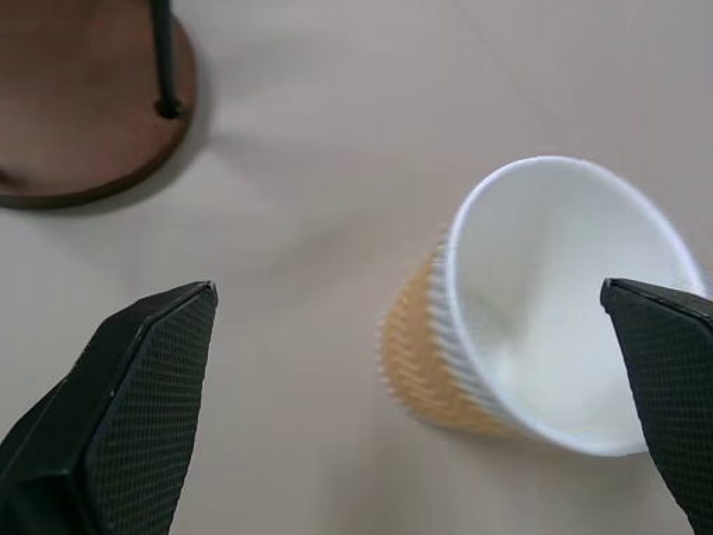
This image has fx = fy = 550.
Work out how far pixel (671,323) is from the camera's viewpoint. Maybe 8.2 cm.
Need depth of pixel (706,514) from the camera. The camera is 7.4 cm from pixel (706,514).
depth of pixel (346,162) Estimated at 22.5 cm.
